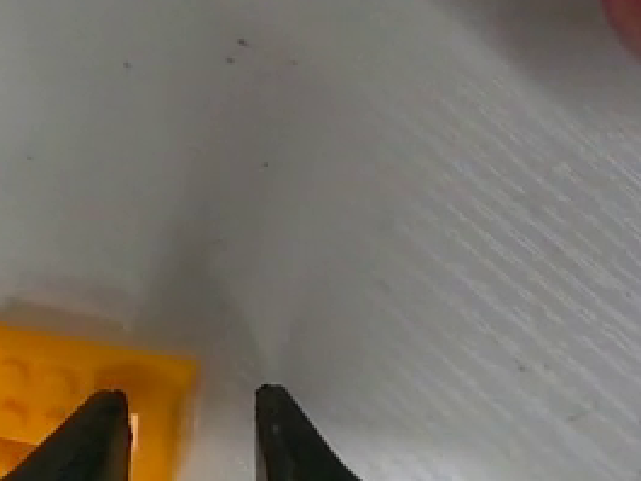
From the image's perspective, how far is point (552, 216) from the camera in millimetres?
137

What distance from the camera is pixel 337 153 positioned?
139 mm

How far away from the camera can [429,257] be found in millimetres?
142

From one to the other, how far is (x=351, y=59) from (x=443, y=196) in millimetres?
23

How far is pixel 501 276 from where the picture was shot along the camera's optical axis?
0.463 feet

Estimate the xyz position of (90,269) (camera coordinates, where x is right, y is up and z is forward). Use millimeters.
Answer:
(-37, -5, 150)

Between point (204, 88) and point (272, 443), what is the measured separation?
0.173ft

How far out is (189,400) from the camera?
0.15 meters

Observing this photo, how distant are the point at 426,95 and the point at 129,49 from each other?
4.3 centimetres

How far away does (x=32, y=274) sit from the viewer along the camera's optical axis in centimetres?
15.2

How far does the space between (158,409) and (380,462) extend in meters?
0.04

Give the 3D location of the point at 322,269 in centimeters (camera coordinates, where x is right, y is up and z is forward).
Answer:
(0.0, -0.4, 14.5)

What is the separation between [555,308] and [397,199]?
0.03 m

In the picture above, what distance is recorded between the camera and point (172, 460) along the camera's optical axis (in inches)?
6.11

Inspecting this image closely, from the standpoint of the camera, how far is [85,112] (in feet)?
0.47

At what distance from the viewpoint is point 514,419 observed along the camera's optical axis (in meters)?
0.15

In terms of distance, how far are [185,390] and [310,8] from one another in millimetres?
62

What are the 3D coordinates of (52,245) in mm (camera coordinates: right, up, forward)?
(-43, -1, 150)
